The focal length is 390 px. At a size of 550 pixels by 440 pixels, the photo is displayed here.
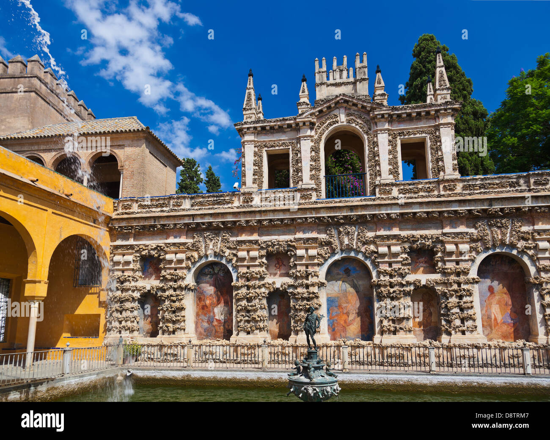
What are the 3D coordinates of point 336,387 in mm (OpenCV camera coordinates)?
(1565, 4258, 9984)

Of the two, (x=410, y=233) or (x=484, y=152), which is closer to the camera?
(x=410, y=233)

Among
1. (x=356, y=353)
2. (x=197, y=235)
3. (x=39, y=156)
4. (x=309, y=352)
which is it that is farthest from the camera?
(x=39, y=156)

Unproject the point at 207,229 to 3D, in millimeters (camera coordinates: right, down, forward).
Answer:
(-3618, 499, 21062)

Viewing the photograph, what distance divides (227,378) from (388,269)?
28.9ft

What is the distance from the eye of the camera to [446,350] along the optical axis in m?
17.2

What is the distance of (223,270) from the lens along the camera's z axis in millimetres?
21000

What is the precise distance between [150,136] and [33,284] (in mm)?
12051

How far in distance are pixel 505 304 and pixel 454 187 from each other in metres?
5.95

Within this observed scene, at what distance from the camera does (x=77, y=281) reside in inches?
870

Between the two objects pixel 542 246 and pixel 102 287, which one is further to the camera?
pixel 102 287

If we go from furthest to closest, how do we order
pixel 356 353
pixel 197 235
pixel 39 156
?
pixel 39 156, pixel 197 235, pixel 356 353

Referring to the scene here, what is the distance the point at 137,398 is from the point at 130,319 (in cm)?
752

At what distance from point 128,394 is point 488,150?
2930 cm

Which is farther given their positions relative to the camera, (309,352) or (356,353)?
(356,353)

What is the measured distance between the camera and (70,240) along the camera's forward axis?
2234 centimetres

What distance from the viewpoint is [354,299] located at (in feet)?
63.5

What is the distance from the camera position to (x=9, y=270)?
19.9 m

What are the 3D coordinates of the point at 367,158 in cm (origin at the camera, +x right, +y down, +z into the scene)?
(499, -329, 2109)

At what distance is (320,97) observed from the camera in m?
23.2

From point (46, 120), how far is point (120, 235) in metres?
15.9

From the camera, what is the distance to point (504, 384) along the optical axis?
14086 mm

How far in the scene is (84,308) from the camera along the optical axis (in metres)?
21.6
